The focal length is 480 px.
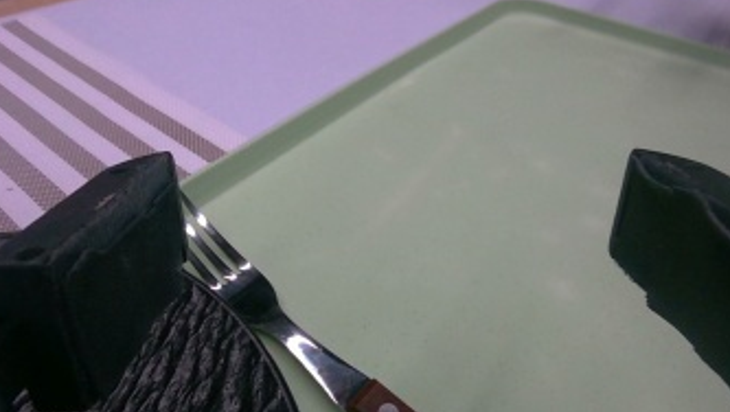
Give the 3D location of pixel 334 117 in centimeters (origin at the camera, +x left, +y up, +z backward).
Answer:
(1.7, 4.8, -25.9)

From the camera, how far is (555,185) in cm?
23.0

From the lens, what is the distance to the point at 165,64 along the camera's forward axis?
30.4 cm

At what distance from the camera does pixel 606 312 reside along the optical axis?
176 mm

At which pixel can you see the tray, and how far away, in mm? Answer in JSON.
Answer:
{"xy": [516, 152], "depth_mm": 248}

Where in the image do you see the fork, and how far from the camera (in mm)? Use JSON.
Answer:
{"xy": [275, 316], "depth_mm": 165}

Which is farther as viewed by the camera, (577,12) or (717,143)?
(577,12)

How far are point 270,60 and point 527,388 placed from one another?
254 millimetres

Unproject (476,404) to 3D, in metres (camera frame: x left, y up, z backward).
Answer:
(-0.034, -0.061, -0.147)

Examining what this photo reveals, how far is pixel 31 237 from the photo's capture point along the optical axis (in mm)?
62

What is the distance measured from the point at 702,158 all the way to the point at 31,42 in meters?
0.422

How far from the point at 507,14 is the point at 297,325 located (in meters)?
0.329

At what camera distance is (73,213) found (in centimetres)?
6.7

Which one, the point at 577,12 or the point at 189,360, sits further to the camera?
the point at 577,12

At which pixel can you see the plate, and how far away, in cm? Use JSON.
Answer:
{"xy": [187, 393], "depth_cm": 13.2}

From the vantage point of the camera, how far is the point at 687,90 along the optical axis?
31.0 centimetres

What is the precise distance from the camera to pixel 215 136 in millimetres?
249

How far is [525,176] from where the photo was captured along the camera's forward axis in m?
0.234

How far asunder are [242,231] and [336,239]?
3.9 cm
